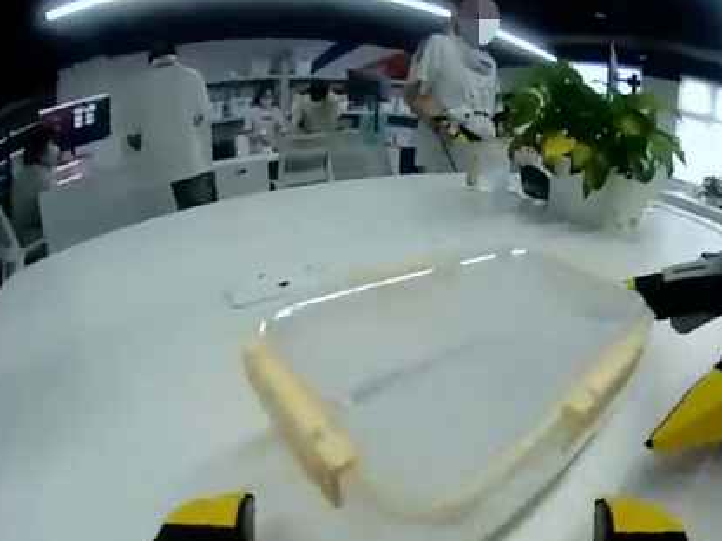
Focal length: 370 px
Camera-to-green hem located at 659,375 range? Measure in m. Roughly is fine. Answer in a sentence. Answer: This photo doesn't show any green hem.
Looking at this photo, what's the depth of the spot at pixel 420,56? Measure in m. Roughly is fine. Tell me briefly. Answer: About 1.31 m from the camera.
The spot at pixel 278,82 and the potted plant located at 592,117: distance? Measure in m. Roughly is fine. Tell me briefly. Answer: ~5.05 m
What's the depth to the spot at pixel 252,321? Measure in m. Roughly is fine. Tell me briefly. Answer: Maybe 0.29 m.
